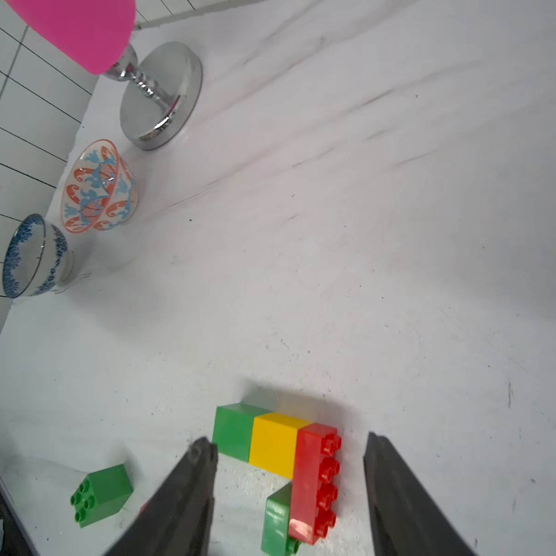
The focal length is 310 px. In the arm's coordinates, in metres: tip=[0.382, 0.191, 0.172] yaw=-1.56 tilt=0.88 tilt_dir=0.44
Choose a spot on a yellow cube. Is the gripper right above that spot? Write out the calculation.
Yellow cube: pixel (273, 443)
Where the gripper would land: (391, 415)
Gap right in the image ≈ -0.083 m
Gap up in the image ≈ -0.019 m
Image right, in the arm's axes = (cos(yaw), sin(yaw)) = (cos(-1.56), sin(-1.56)) = (0.011, -1.000)
Image up, in the arm's axes = (-sin(yaw), cos(yaw)) = (1.000, 0.011)
Move = gap right × image right + gap up × image up = -0.083 × (0.011, -1.000) + (-0.019) × (1.000, 0.011) = (-0.020, 0.083) m
Goal = tip + move = (0.382, 0.191) + (-0.020, 0.083) = (0.362, 0.274) m
Length of the move = √((-0.020)² + 0.083²) = 0.085 m
Lined up (within 0.02 m)? 0.085 ≥ 0.02, so no
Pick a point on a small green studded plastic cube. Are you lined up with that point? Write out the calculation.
Small green studded plastic cube: pixel (100, 496)
Where the gripper would land: (391, 415)
Gap right in the image ≈ -0.277 m
Gap up in the image ≈ -0.078 m
Image right, in the arm's axes = (cos(yaw), sin(yaw)) = (cos(-1.56), sin(-1.56)) = (0.011, -1.000)
Image up, in the arm's axes = (-sin(yaw), cos(yaw)) = (1.000, 0.011)
Move = gap right × image right + gap up × image up = -0.277 × (0.011, -1.000) + (-0.078) × (1.000, 0.011) = (-0.081, 0.276) m
Goal = tip + move = (0.382, 0.191) + (-0.081, 0.276) = (0.301, 0.467) m
Length of the move = √((-0.081)² + 0.276²) = 0.288 m
Lined up (within 0.02 m)? 0.288 ≥ 0.02, so no
